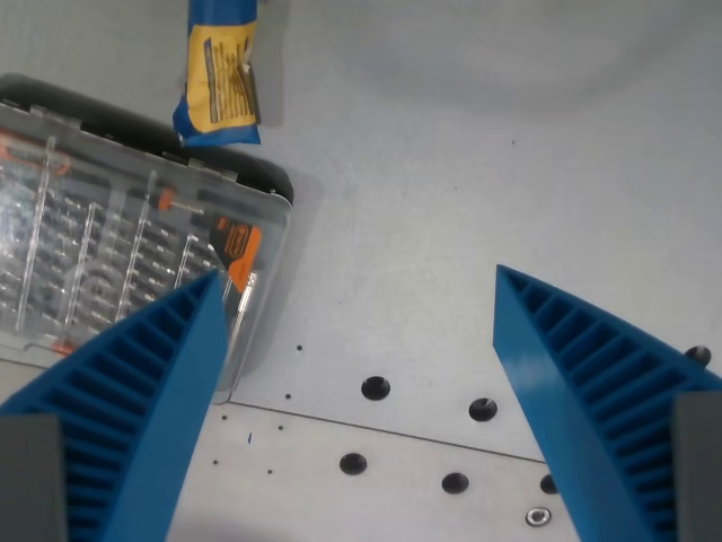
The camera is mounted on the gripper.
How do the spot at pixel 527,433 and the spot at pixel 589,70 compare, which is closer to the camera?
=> The spot at pixel 589,70.
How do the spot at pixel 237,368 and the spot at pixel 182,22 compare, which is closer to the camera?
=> The spot at pixel 182,22.
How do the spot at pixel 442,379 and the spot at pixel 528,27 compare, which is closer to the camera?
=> The spot at pixel 528,27.
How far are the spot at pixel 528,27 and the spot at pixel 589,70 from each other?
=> 39 millimetres.
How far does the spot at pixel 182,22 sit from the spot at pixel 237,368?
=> 187 millimetres.
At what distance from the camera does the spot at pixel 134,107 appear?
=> 353 millimetres.
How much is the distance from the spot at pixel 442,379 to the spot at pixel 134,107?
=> 236 millimetres.
